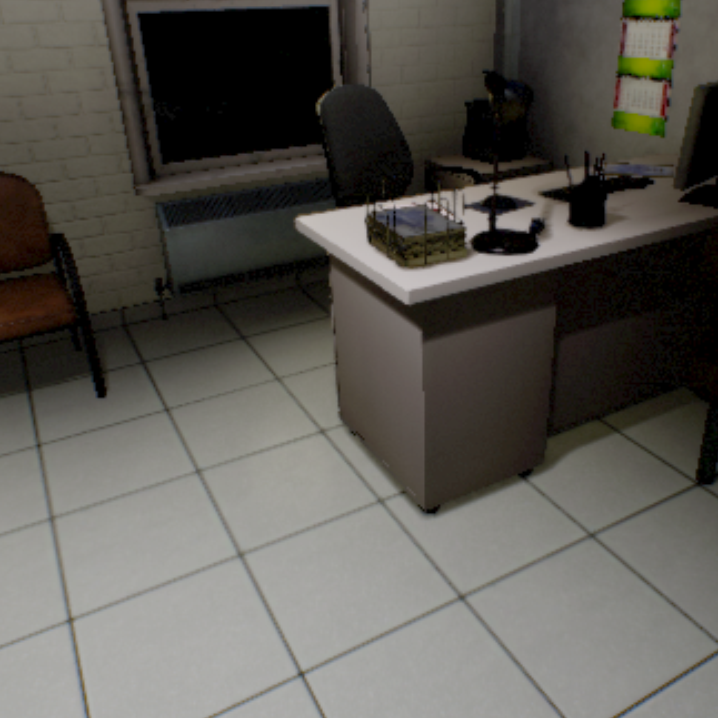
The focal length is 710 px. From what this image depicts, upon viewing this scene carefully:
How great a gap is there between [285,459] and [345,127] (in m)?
1.54

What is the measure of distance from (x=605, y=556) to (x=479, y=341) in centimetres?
78

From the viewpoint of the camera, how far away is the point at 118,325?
3888 millimetres

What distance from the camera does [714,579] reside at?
209 cm

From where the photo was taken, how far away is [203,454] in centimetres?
281

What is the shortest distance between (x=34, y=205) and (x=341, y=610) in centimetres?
230

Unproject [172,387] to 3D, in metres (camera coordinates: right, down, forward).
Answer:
(-0.83, 0.12, 3.28)

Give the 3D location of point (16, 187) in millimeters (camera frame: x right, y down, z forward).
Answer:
(-1511, -772, 3227)

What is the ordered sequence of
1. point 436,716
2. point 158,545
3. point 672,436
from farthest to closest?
point 672,436 > point 158,545 > point 436,716

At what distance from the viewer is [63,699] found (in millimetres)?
1908

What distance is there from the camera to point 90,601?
2.19 meters

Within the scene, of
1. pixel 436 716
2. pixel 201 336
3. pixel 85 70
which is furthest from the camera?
pixel 201 336

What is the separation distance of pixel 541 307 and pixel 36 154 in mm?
2521

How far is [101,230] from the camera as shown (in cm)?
366

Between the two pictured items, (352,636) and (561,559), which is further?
(561,559)

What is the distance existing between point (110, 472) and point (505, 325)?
158 centimetres

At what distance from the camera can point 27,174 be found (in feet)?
11.2

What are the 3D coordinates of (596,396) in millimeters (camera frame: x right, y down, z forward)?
(888, 134, 2595)

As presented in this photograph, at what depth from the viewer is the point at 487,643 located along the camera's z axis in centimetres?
195

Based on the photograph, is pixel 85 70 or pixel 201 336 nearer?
pixel 85 70

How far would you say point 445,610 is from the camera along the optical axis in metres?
2.06

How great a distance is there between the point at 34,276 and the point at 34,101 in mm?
805

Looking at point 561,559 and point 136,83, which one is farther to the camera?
point 136,83
